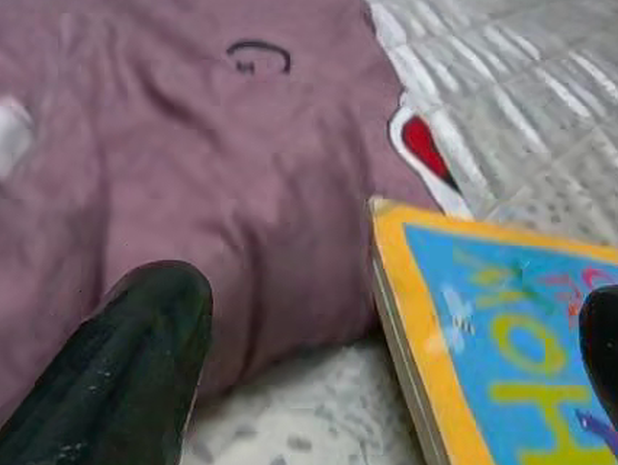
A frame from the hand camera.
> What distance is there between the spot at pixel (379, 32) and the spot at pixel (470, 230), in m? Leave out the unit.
0.345
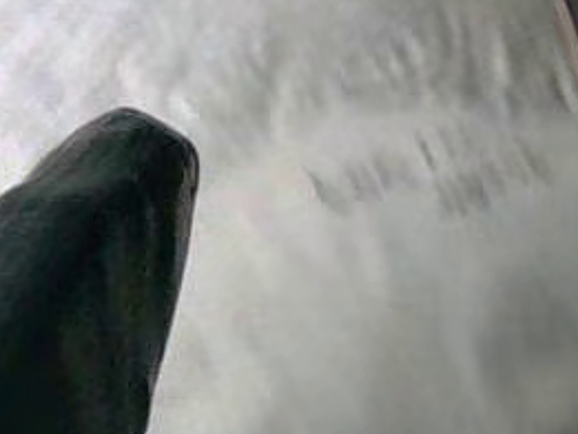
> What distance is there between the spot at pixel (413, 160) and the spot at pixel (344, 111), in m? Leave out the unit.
0.369
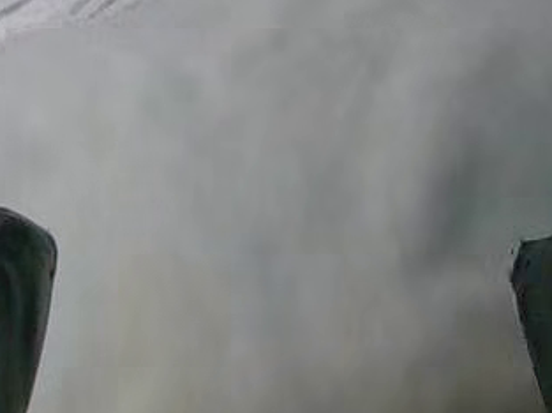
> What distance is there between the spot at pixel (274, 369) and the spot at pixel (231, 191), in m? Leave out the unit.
0.054
